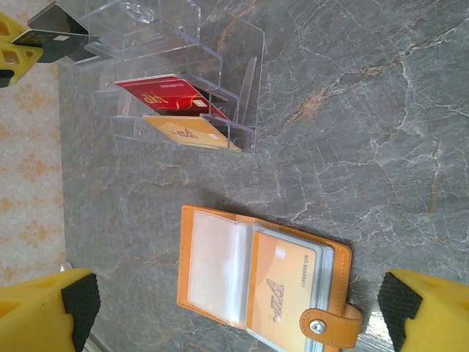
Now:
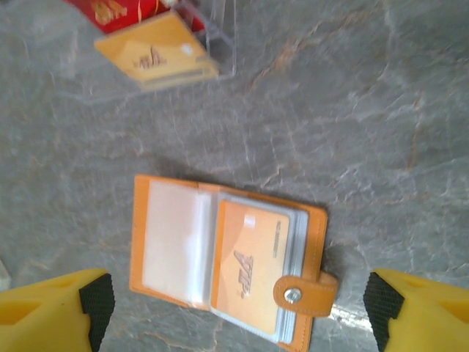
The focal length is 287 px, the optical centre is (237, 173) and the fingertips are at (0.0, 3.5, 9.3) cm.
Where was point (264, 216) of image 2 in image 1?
[293, 249]
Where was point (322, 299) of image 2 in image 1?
[346, 332]
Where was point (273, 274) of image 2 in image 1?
[301, 303]
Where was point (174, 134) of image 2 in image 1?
[215, 168]
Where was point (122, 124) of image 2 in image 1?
[170, 156]
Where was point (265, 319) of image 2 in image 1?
[295, 345]
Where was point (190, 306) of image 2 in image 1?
[229, 325]
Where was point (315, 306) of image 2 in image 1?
[340, 339]
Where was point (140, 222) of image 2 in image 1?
[186, 245]
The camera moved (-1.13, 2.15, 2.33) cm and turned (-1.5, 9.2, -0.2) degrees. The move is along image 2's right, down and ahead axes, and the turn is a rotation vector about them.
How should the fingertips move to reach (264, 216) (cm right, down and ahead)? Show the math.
Match in image 1: (293, 249)
Lens distortion: small
Corrected for the turn = (293, 249) rotated by (1.5, -9.2, 0.2) degrees = (246, 240)
Parallax in y = 240 - 216 = 24 px
Pixels from centre = 240 - 173 = 67 px
Depth = (focal length * move down - pixels from centre * move ahead) / parallax = (287 * 2.15 - 67 * 2.33) / 24 = (617.05 - 156.11) / 24 = 460.94 / 24 = 19.2 cm
Right of the camera = (x - centre x) * depth / focal length = (264 - 237) * 19.2 / 287 = 1.8 cm
Down from the camera = (y - centre y) * depth / focal length = (216 - 173) * 19.2 / 287 = 2.9 cm
From the fingertips = (right, down, depth) - fingertips = (1.8, 2.9, 19.2) - (0.0, 3.5, 9.3) = (1.8, -0.6, 9.9) cm
Between the fingers? no
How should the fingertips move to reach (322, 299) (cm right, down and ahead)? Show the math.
Match in image 1: (346, 332)
Lens distortion: small
Corrected for the turn = (346, 332) rotated by (1.5, -9.2, 0.2) degrees = (294, 316)
Parallax in x = 294 - 322 = -28 px
Pixels from centre = 294 - 237 = 57 px
Depth = (focal length * move right - pixels from centre * move ahead) / parallax = (287 * (-1.13) - 57 * 2.33) / (-28) = (-324.31 - 132.81) / (-28) = -457.12 / (-28) = 16.3 cm
Right of the camera = (x - centre x) * depth / focal length = (322 - 237) * 16.3 / 287 = 4.8 cm
Down from the camera = (y - centre y) * depth / focal length = (299 - 173) * 16.3 / 287 = 7.2 cm
From the fingertips = (right, down, depth) - fingertips = (4.8, 7.2, 16.3) - (0.0, 3.5, 9.3) = (4.8, 3.7, 7.0) cm
Between the fingers? no
